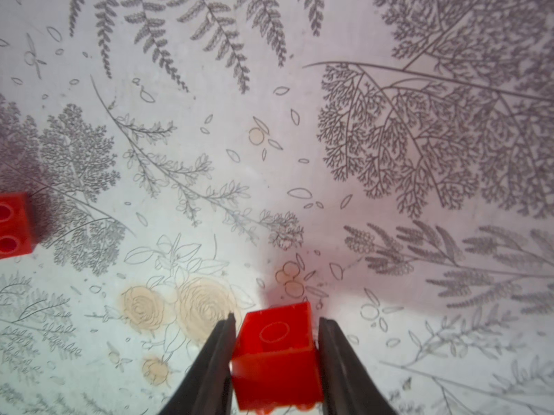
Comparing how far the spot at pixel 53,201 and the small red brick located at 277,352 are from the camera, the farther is the spot at pixel 53,201.
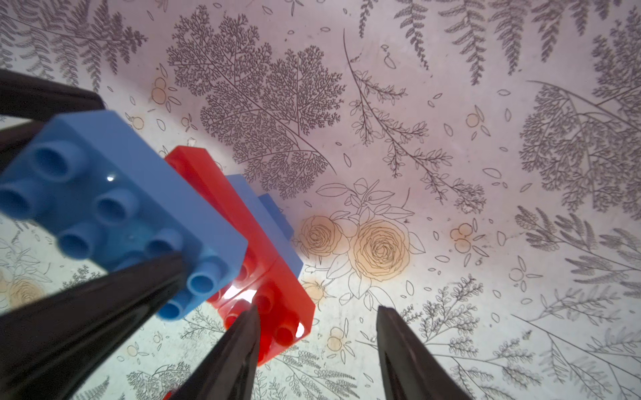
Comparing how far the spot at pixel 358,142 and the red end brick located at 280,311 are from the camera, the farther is the spot at pixel 358,142.
